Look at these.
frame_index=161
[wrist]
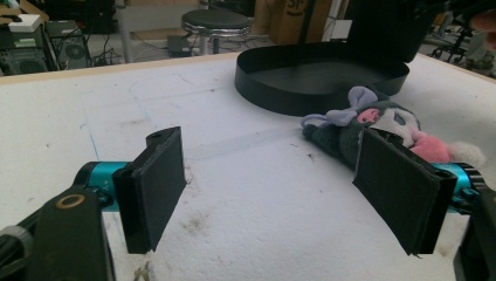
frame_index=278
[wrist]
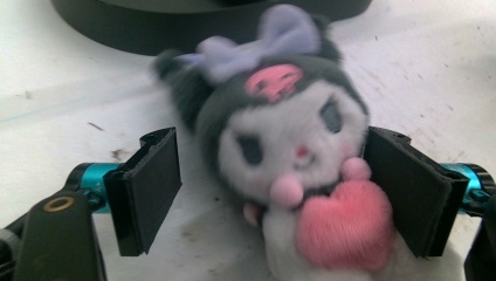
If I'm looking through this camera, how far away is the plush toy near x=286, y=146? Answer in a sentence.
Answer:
Measured from the camera, the plush toy near x=286, y=146 is 78 millimeters away.
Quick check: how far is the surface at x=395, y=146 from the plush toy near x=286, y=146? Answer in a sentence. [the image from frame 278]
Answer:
The distance separating the surface at x=395, y=146 and the plush toy near x=286, y=146 is roughly 36 millimeters.
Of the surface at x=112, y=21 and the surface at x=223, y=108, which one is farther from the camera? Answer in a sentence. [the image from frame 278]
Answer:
Of the surface at x=223, y=108 and the surface at x=112, y=21, the camera is farther from the surface at x=112, y=21.
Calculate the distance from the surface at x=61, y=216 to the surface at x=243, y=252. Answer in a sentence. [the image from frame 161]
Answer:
The vector from the surface at x=61, y=216 to the surface at x=243, y=252 has a length of 122 millimeters.
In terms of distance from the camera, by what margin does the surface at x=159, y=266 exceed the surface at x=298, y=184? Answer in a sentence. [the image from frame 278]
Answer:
Compared with the surface at x=298, y=184, the surface at x=159, y=266 is farther from the lens by 23 millimeters.
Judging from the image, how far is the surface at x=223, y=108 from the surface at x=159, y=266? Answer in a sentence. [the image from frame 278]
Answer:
distance from the surface at x=223, y=108 to the surface at x=159, y=266 is roughly 66 millimeters
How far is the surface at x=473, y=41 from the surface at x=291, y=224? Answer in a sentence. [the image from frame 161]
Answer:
The direct distance between the surface at x=473, y=41 and the surface at x=291, y=224 works out to 3359 millimeters.
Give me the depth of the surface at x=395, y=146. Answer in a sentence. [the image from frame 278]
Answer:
Looking through the camera, the surface at x=395, y=146 is about 81 millimeters away.
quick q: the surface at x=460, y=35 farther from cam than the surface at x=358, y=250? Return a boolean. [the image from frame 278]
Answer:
true
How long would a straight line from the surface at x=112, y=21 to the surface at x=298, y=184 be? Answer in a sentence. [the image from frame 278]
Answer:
The surface at x=112, y=21 and the surface at x=298, y=184 sit about 134 millimeters from each other.
